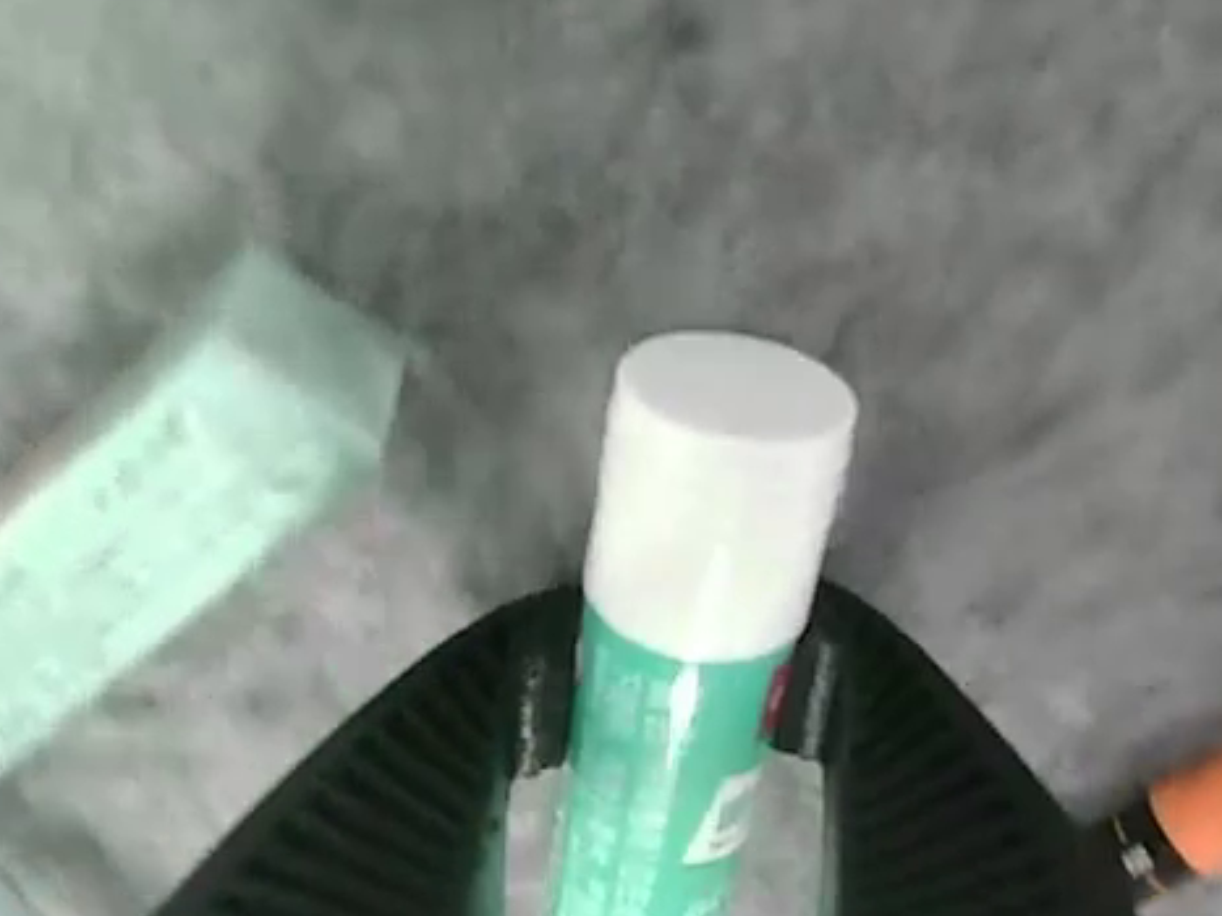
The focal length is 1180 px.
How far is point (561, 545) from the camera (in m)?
0.115
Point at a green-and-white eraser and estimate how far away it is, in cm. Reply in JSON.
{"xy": [257, 409], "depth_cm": 8.9}
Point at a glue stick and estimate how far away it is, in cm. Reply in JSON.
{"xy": [728, 433], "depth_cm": 8.9}
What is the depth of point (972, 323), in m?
0.104
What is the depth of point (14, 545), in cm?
9.5
